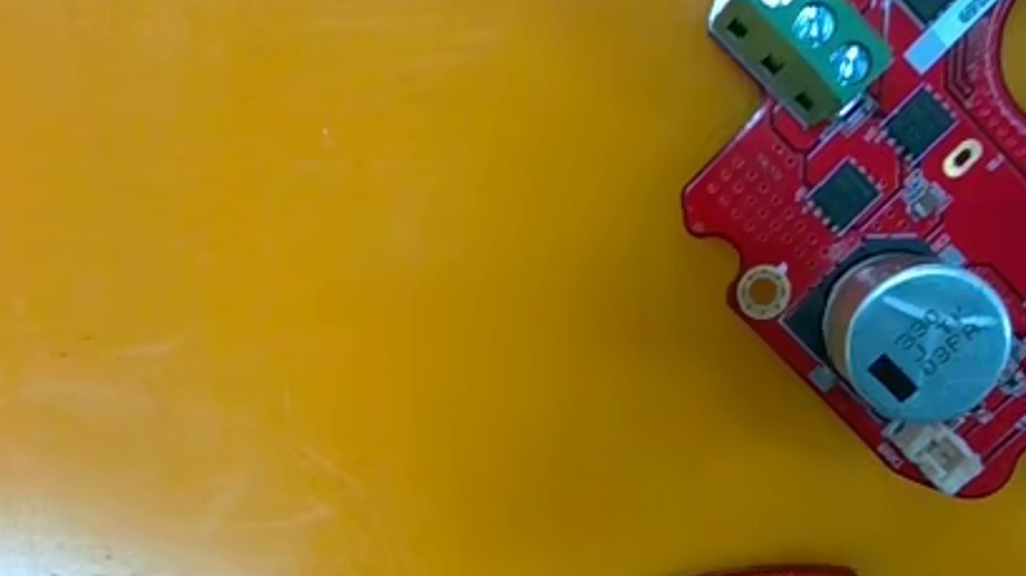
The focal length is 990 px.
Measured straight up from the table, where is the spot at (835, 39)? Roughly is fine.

Relative to the table, the height of the spot at (835, 39) is 2 centimetres.

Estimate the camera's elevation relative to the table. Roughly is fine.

The camera is 12 centimetres above the table.

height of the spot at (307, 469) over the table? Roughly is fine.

The spot at (307, 469) is 0 centimetres above the table.

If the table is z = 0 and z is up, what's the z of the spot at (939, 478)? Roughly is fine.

The spot at (939, 478) is 2 centimetres above the table.

